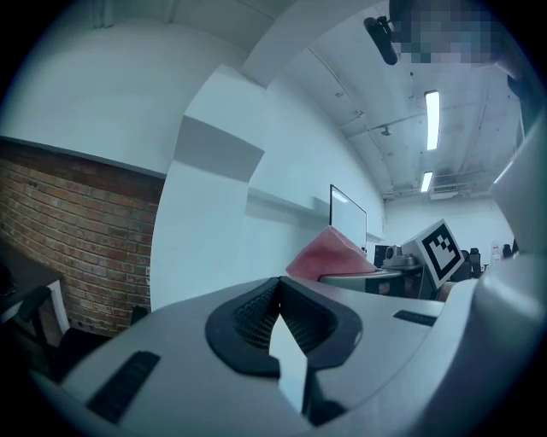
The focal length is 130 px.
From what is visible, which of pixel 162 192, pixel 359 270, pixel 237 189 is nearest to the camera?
pixel 359 270

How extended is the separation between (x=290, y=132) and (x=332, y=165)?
28.63 inches

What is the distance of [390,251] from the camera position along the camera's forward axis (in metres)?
0.154

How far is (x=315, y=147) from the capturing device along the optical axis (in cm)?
123.2

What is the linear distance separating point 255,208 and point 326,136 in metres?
1.354

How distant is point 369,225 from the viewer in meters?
2.334

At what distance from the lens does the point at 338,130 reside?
1.710 metres

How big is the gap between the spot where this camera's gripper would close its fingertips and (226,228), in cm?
56.5

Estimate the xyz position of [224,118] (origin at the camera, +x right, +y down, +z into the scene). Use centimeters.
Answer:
(-22.4, -44.6, 47.0)

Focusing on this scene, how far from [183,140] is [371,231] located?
324.6 cm

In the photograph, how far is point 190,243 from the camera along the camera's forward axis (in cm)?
51.1

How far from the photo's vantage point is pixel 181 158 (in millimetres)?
485

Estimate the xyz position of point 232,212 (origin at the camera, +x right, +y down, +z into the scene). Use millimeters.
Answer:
(-213, -23, 642)

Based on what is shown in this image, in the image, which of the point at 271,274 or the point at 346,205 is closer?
the point at 271,274

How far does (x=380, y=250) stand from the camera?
2.052 metres

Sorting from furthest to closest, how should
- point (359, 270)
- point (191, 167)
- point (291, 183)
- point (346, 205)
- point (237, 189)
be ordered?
point (346, 205) → point (291, 183) → point (237, 189) → point (191, 167) → point (359, 270)

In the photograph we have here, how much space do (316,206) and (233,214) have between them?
2.549 ft

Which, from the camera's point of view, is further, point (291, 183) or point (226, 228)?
point (291, 183)

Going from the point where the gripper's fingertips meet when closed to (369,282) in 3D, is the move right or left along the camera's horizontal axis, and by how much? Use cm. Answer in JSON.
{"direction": "right", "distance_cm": 9.7}

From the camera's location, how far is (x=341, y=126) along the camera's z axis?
1.669 metres

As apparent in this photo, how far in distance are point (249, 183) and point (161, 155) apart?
492mm

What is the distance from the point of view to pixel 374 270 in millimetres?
141

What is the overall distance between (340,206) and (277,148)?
76.5 centimetres

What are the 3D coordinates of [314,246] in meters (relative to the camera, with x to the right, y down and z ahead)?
(0.052, 0.038, 0.161)

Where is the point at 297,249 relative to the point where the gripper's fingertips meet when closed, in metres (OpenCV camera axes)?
(0.208, 0.246, 1.047)

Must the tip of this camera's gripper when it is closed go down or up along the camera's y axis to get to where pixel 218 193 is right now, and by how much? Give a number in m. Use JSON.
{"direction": "up", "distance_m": 0.173}
